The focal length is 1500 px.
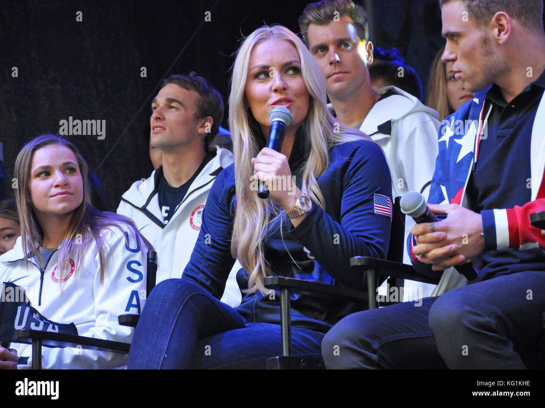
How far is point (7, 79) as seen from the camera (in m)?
7.13

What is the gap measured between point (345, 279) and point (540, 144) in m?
0.59

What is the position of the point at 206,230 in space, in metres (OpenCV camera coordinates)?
(-0.19, 0.07, 4.27)

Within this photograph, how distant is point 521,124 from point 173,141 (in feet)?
11.3

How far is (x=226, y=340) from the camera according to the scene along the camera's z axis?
345cm

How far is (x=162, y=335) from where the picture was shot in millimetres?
3232

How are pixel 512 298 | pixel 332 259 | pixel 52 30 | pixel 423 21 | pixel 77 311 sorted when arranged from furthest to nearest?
1. pixel 52 30
2. pixel 423 21
3. pixel 77 311
4. pixel 332 259
5. pixel 512 298

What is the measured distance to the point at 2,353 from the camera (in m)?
4.26

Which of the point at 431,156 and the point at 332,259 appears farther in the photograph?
the point at 431,156

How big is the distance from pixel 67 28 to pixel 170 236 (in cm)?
132

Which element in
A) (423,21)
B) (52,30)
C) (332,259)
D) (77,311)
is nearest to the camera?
(332,259)

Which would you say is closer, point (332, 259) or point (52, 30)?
point (332, 259)

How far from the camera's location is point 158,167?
705 centimetres

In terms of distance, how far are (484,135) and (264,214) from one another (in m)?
0.65

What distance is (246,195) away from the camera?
4070 mm

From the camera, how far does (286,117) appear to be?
370cm

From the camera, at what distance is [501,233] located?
3.12 m

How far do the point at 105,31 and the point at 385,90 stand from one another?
185 cm

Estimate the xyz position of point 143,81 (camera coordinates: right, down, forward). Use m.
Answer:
(-0.62, -0.58, 7.13)

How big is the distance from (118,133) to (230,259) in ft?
10.2

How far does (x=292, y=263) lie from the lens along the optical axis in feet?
12.6

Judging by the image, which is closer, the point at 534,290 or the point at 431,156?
the point at 534,290

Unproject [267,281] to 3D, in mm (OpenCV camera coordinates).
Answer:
(-11, 166, 3191)
